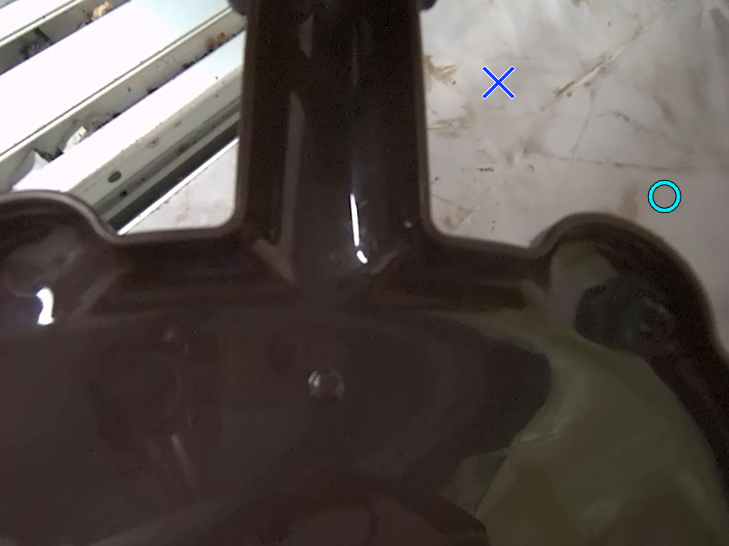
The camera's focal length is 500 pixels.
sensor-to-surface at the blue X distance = 6.8 inches
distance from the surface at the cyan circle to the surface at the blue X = 2.5 inches
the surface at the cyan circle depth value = 6.7 inches
